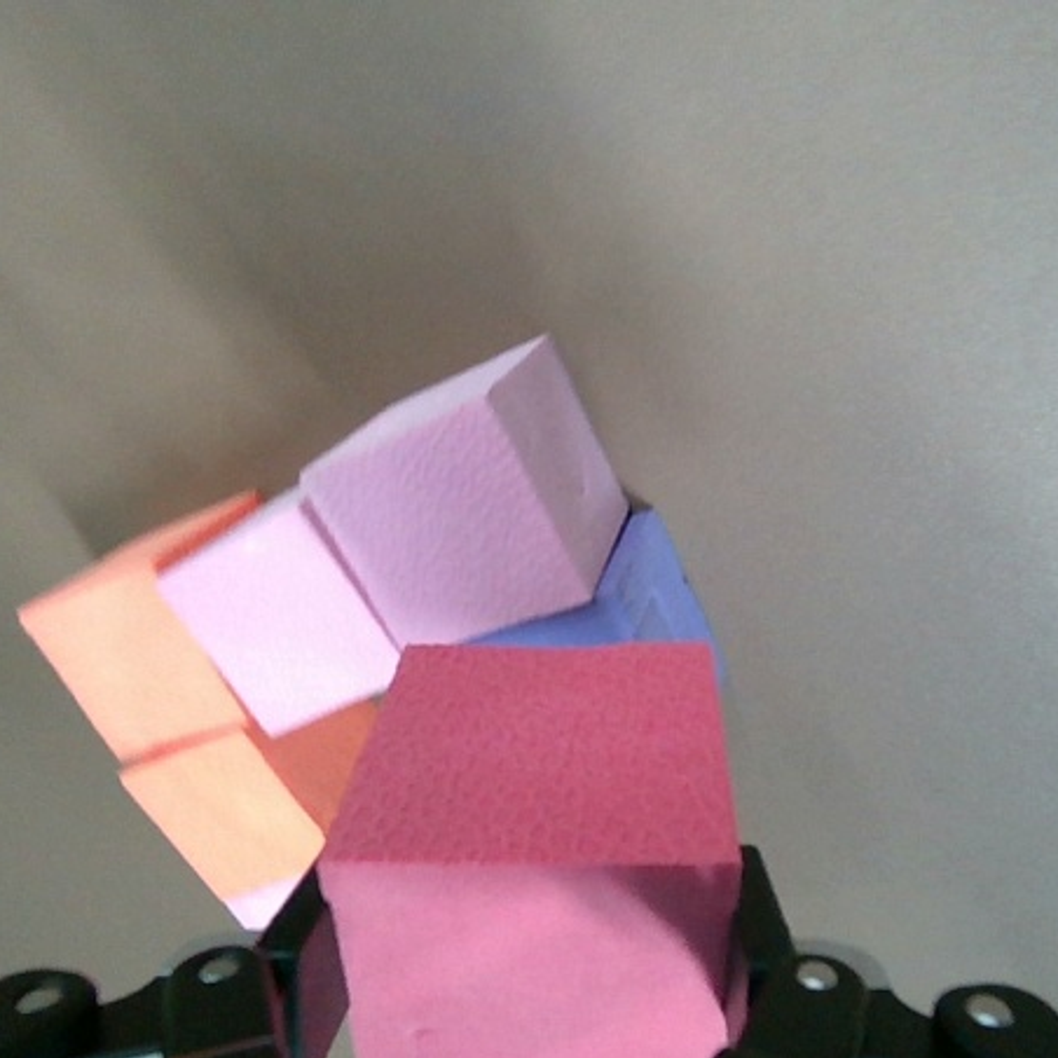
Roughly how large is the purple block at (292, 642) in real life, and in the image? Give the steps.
Physical span ≈ 6.0 cm
Opposite edges: (225, 536), (333, 708)
Apparent span = sqrt((333 - 225)^2 + (708 - 536)^2) = 203 px
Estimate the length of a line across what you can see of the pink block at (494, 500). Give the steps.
Physical span ≈ 8.1 cm
Opposite edges: (352, 567), (600, 451)
Apparent span = sqrt((600 - 352)^2 + (567 - 451)^2) = 274 px
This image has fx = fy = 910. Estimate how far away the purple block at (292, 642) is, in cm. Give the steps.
Distance from the camera = focal length * physical span / apparent span = 910 * 6.0 / 203 = 26.9 cm
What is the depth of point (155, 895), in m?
0.429
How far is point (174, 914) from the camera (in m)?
0.432
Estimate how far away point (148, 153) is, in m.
0.271
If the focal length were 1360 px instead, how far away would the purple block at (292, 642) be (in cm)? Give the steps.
Distance from the camera = focal length * physical span / apparent span = 1360 * 6.0 / 203 = 40.2 cm
